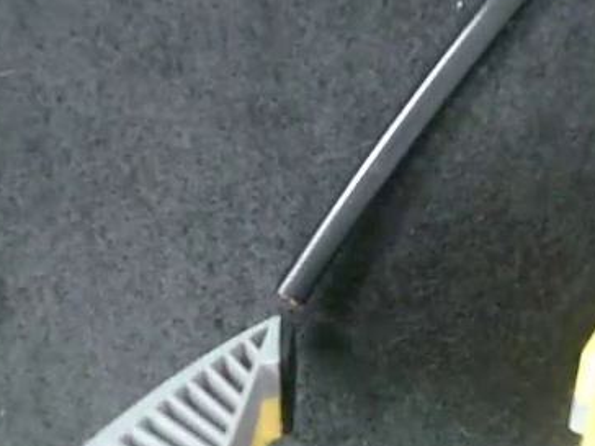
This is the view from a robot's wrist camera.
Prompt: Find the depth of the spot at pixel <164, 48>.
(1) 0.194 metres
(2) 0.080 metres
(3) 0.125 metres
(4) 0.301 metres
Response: 3

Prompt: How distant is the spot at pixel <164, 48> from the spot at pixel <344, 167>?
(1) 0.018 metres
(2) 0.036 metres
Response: 2

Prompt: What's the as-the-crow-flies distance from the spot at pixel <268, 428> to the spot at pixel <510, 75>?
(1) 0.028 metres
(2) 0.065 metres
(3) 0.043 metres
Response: 2

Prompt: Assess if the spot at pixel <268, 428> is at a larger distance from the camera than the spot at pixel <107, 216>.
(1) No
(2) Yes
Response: 1

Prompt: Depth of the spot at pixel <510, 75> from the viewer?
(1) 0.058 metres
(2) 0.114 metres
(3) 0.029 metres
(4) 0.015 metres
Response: 2

